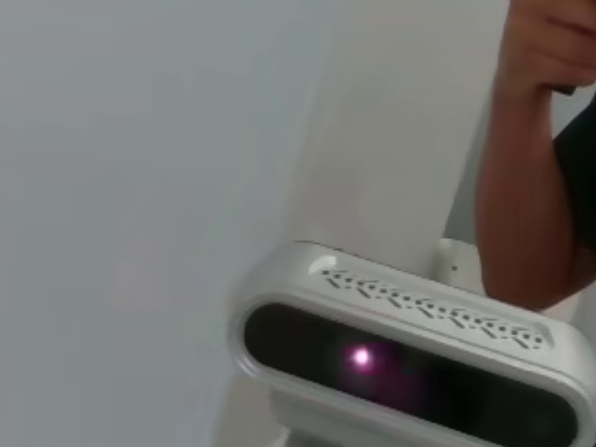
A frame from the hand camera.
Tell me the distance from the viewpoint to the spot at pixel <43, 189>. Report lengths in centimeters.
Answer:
65.2 centimeters
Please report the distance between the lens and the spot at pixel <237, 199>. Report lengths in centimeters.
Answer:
66.2 centimeters
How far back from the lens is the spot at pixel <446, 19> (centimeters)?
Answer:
156.6 centimeters
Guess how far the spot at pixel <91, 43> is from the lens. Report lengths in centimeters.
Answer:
65.2 centimeters
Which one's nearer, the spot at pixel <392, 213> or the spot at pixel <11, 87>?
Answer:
The spot at pixel <11, 87>
